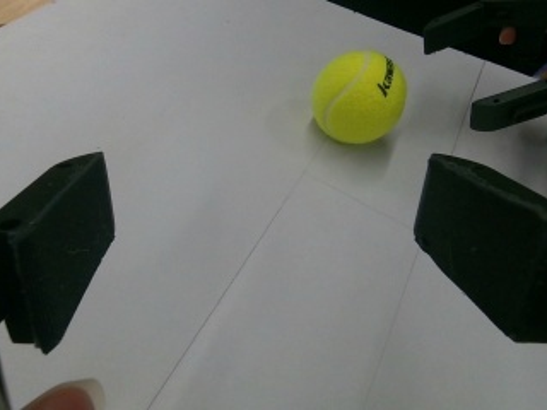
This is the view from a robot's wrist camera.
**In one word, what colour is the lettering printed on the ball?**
Black

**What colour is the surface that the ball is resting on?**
The surface is a pale greyish white.

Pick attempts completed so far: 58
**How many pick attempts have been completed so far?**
So far, 58 pick attempts have been completed.

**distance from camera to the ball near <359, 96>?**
25.1 centimeters.

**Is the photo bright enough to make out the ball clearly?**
Yes, the lighting is bright enough to see the ball clearly.

